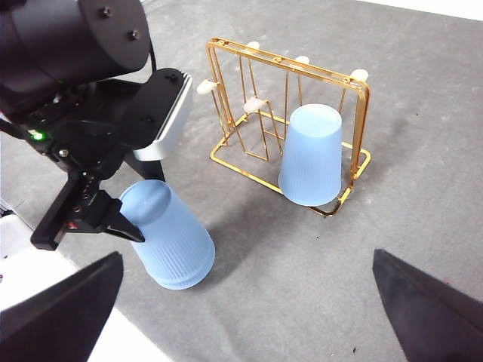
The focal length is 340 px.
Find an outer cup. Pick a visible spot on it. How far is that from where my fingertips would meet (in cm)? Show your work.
Where the fingertips would meet: at (250, 261), depth ≈ 12.3 cm
Outer cup: at (311, 169), depth ≈ 37.9 cm
Ahead = object depth − fingertip depth = 37.9 − 12.3 = 25.6 cm
Right of the fingertips ≈ 7.0 cm
Down from the fingertips ≈ -4.2 cm
Total distance = √(ahead² + right² + down²) = √(25.6² + 7.0² + (-4.2)²) = 26.9 cm
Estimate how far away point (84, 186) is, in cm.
26.4
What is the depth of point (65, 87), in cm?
20.8
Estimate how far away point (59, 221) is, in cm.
25.3
